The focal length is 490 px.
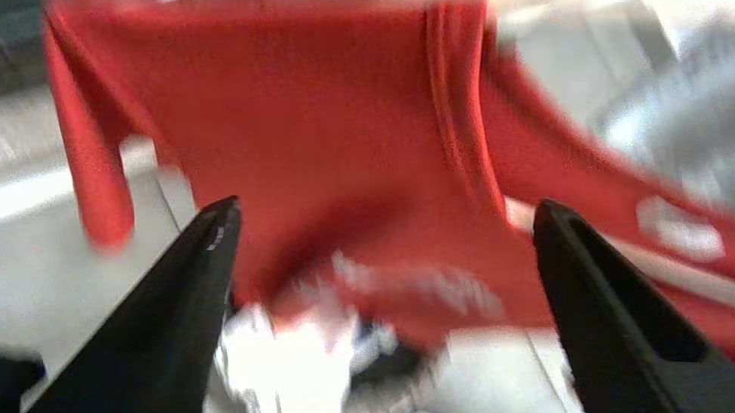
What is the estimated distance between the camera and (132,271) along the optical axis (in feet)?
3.170

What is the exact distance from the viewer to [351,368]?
0.751m

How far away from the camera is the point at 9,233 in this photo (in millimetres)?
916

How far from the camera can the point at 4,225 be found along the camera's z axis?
36.11 inches
